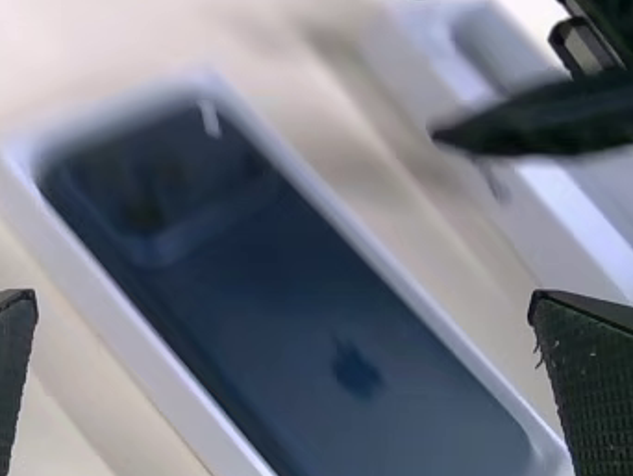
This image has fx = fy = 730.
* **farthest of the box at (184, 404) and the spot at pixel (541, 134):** The spot at pixel (541, 134)
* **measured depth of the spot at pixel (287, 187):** 9.3 in
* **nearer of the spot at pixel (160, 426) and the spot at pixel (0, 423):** The spot at pixel (0, 423)
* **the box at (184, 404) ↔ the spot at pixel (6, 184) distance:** 3.1 in
